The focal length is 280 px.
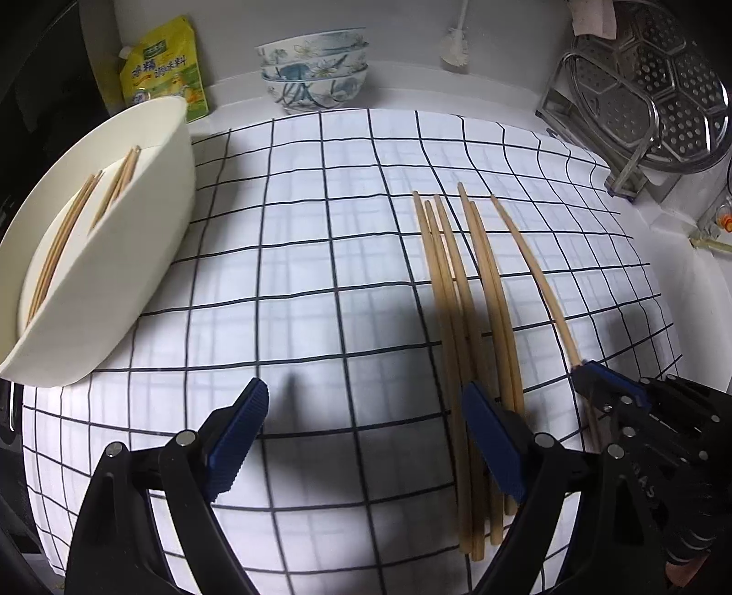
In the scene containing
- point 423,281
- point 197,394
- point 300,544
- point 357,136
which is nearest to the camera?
point 300,544

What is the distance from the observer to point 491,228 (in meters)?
0.20

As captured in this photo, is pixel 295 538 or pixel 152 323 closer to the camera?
pixel 295 538

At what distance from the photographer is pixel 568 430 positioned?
130 millimetres

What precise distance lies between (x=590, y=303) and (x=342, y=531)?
233mm

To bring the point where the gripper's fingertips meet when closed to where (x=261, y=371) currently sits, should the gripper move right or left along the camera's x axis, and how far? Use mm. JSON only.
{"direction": "left", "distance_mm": 55}

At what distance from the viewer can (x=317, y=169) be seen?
0.21 metres

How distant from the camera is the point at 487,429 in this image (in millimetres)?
86

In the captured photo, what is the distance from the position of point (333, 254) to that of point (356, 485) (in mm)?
135

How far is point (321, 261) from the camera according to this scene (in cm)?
17.2

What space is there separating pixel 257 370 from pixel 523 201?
0.836 ft

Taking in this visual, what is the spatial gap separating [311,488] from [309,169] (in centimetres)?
22.5

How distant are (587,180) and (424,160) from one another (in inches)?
9.17

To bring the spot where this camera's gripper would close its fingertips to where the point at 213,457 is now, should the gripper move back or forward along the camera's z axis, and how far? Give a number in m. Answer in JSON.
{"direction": "back", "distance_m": 0.067}

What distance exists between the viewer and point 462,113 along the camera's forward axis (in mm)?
299

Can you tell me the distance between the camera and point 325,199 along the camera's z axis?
19.7cm

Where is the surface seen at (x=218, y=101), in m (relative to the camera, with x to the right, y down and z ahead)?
(-0.212, -0.297, 0.282)

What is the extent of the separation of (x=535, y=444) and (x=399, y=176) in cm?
21.1

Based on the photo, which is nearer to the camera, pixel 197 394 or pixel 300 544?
pixel 300 544

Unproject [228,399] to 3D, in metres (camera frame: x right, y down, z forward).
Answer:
(-0.073, 0.049, 0.131)

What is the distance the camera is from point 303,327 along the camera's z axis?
153mm

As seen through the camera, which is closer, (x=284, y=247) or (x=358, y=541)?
(x=358, y=541)

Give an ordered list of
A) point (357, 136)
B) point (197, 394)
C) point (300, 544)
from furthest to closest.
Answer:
point (357, 136) > point (197, 394) > point (300, 544)

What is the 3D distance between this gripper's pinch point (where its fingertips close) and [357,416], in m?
0.02

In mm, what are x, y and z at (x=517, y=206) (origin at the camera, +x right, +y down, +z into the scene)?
(135, -90, 212)

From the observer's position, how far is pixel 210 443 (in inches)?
2.65

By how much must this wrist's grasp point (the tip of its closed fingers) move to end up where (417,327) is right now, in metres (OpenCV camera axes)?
(0.029, -0.023, 0.026)
